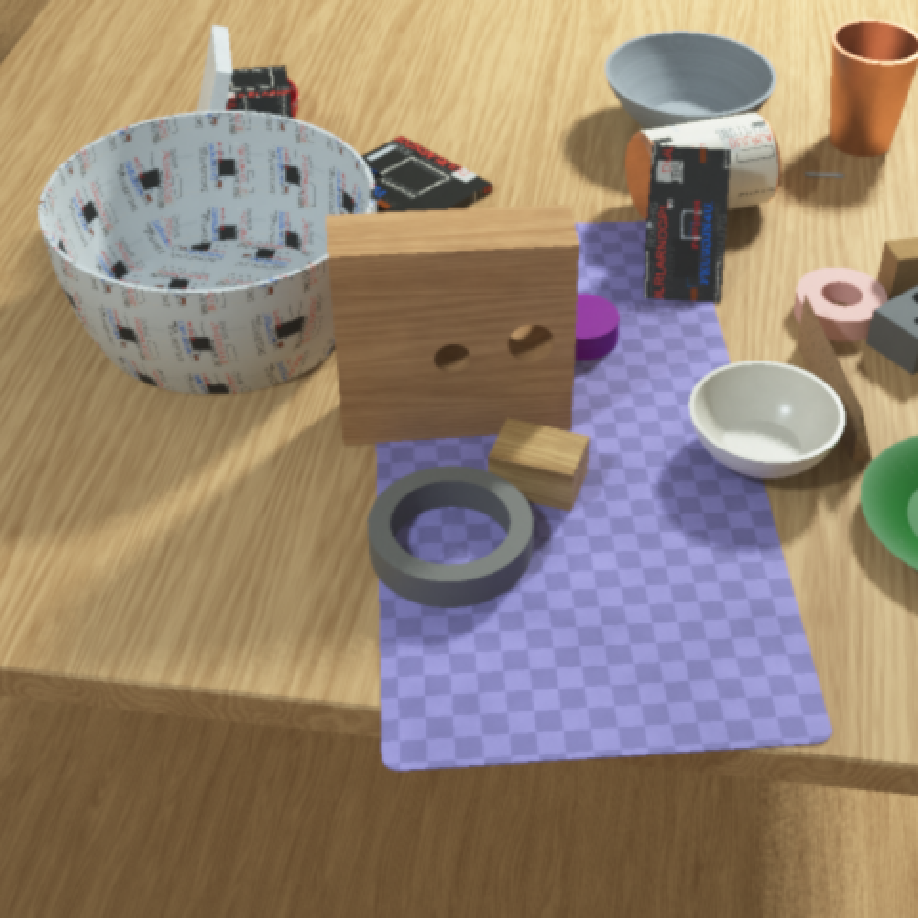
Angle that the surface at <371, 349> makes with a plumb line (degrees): 0 deg
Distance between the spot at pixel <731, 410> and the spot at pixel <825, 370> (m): 0.077 metres
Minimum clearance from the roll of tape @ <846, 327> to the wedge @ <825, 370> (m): 0.008 metres
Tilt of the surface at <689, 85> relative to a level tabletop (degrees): 48 deg
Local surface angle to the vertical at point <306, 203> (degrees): 14 deg
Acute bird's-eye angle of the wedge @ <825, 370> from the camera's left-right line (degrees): 82 deg
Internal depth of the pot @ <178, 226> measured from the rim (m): 0.102 metres
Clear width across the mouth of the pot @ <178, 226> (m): 0.226 metres
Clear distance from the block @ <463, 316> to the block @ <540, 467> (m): 0.020 metres
